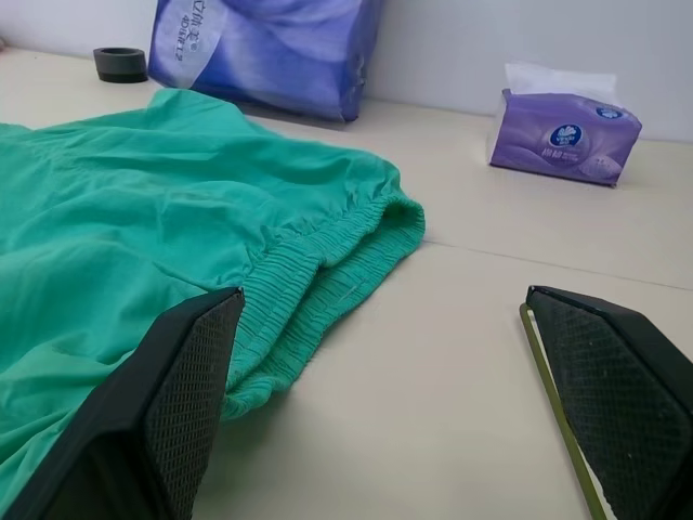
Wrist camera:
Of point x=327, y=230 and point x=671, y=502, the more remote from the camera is point x=327, y=230.
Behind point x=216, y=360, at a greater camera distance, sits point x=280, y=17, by 0.36 meters.
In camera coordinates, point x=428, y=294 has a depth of 0.22 meters.
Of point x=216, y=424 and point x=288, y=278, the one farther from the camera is point x=288, y=278.
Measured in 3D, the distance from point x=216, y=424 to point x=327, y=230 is 0.18 meters.
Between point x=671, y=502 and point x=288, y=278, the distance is 0.16 meters.
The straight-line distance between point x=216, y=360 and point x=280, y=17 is 0.45 meters.
